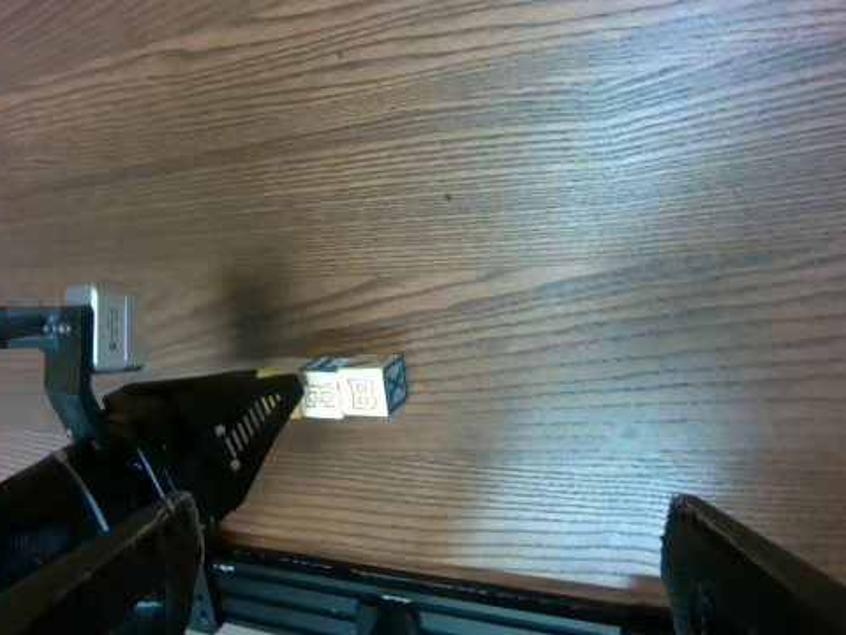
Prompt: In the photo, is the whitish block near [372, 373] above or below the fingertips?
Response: above

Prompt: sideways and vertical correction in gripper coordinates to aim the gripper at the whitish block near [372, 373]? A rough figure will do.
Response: left by 0.03 meters, down by 0.10 meters

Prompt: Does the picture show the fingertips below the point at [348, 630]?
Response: no

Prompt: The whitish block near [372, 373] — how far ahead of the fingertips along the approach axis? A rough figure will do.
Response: 0.21 meters

